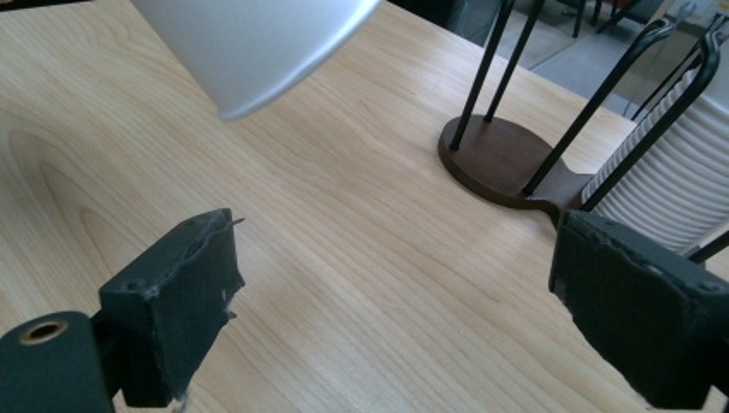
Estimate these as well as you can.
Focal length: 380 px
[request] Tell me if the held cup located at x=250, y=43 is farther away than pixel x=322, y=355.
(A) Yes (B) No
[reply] (B) No
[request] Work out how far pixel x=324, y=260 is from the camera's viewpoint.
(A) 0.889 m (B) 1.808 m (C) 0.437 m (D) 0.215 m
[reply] (D) 0.215 m
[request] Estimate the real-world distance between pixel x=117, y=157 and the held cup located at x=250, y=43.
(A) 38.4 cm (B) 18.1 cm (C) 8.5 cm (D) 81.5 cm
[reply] (B) 18.1 cm
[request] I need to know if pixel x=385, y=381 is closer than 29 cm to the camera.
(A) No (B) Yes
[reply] (B) Yes
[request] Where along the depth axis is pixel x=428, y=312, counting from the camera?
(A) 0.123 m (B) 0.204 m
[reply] (B) 0.204 m
